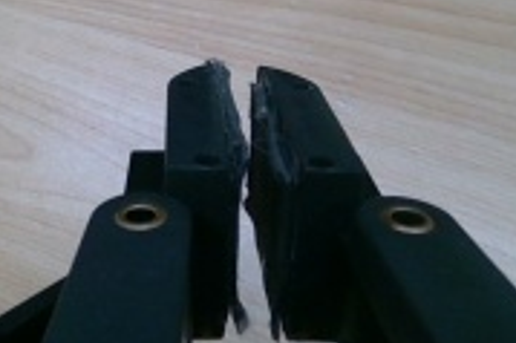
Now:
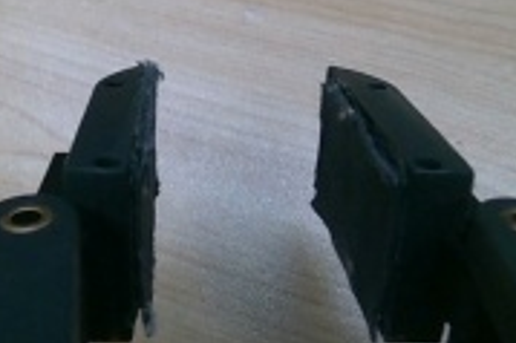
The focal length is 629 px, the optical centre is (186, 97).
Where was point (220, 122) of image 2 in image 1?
hidden
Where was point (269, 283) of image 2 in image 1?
out of view
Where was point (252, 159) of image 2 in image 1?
hidden
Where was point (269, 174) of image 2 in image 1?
hidden
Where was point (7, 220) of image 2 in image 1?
on the gripper
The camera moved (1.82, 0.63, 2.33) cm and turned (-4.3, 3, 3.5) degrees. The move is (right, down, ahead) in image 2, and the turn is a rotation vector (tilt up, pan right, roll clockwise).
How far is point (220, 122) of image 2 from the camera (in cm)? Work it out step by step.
Same point in image 1: hidden, so can't triangulate
Depth: about 13.5 cm
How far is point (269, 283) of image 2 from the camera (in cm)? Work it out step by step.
Same point in image 1: out of view, so can't triangulate
Depth: about 11.6 cm
